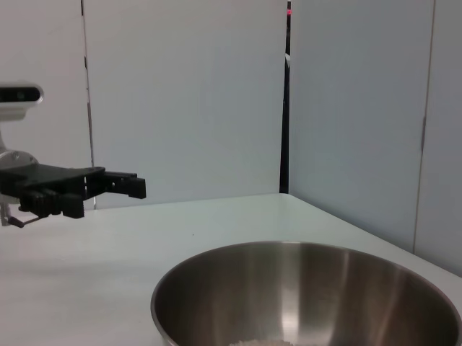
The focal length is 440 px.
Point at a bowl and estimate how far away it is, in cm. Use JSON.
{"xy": [289, 282], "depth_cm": 42.4}
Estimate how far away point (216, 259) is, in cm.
40.6
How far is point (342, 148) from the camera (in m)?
0.819
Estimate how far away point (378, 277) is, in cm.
38.9
